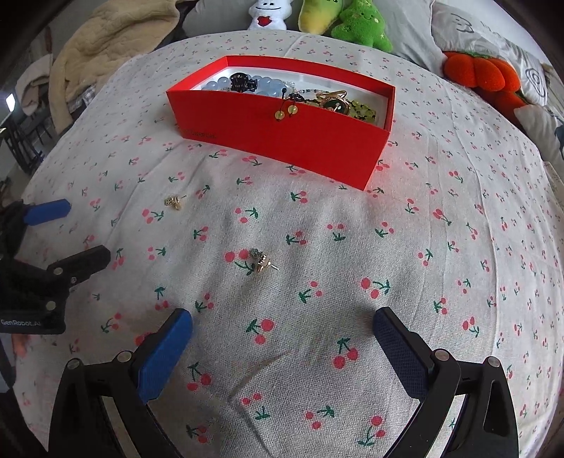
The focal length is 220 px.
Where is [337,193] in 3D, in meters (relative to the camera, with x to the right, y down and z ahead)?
(0.037, -0.037, 0.143)

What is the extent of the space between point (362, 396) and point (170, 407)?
0.312ft

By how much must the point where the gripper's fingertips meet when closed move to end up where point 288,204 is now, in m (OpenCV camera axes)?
(0.003, -0.064, 0.008)

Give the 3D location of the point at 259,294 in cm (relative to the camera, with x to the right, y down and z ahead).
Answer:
(-1.2, 2.4, 11.1)

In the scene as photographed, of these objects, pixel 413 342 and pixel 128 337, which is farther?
pixel 128 337

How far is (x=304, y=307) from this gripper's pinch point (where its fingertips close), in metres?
0.02

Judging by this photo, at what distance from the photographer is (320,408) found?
0.262 ft

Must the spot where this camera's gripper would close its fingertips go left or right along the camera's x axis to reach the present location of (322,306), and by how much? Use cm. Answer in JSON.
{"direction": "right", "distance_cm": 1.9}

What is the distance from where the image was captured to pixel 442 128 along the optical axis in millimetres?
209

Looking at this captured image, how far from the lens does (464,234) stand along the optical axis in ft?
0.42

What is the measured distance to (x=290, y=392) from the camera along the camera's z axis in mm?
85

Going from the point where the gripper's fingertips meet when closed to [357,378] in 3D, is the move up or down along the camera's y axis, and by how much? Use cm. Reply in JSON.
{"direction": "down", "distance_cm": 2.8}

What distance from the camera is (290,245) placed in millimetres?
124

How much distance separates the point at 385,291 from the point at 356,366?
44 millimetres

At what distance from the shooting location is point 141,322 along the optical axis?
0.10 metres

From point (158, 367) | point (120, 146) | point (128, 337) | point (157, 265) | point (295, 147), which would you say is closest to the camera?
point (158, 367)

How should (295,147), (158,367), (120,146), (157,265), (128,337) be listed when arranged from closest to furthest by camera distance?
1. (158,367)
2. (128,337)
3. (157,265)
4. (295,147)
5. (120,146)

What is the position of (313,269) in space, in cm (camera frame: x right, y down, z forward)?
(1.7, 1.2, 11.7)

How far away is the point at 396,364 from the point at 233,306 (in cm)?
8.4

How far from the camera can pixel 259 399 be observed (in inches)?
3.22

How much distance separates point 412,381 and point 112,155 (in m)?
0.29

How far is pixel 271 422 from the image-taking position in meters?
0.08

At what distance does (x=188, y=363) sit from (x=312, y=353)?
0.06 meters

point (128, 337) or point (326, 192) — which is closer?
point (128, 337)

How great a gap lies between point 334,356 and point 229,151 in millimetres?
166

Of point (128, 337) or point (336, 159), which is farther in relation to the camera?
point (336, 159)

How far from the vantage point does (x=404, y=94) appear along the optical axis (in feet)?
0.75
